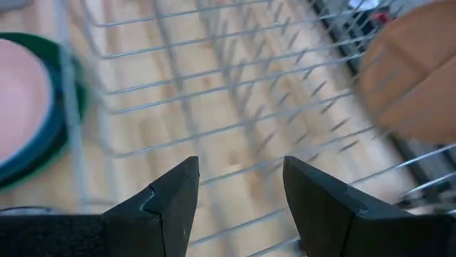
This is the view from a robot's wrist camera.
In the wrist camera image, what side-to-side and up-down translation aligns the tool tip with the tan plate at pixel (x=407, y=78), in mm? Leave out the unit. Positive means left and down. -232, -7
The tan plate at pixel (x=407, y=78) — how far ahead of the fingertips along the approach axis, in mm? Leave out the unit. 215
